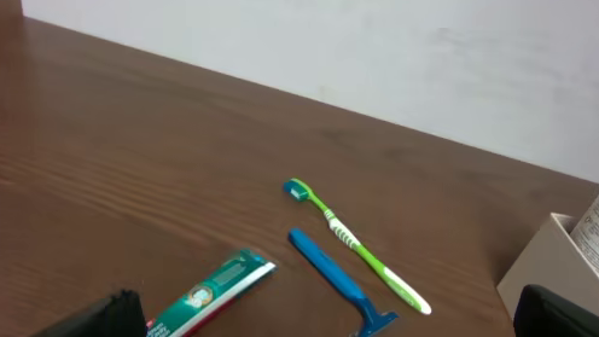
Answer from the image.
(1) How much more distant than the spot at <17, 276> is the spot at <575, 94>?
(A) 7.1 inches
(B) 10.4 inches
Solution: B
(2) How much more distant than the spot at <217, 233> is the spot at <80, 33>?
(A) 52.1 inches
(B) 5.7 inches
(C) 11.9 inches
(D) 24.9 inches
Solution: C
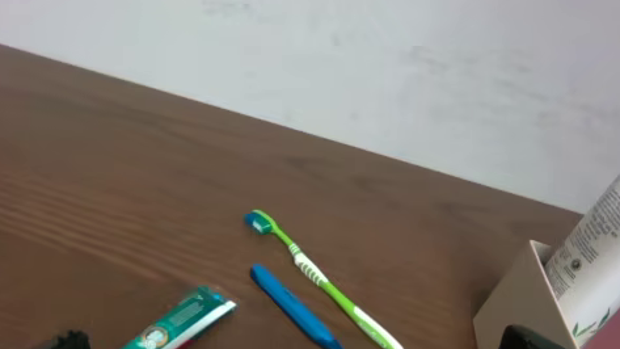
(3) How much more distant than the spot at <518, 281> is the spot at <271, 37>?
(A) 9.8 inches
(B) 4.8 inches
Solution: A
